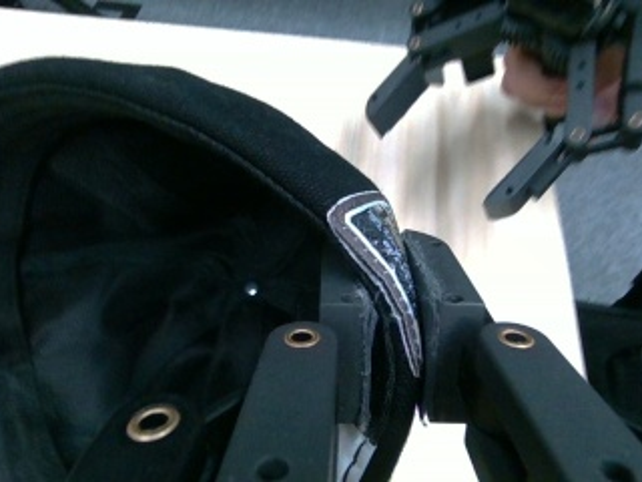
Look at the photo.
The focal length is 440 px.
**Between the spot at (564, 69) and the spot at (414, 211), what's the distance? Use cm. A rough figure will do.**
11cm

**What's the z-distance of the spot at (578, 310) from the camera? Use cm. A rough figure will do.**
43cm

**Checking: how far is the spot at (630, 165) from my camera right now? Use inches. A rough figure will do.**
44in

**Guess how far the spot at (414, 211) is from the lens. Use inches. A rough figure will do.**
11in

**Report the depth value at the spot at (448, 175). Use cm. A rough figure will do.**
29cm

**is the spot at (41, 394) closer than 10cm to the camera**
No

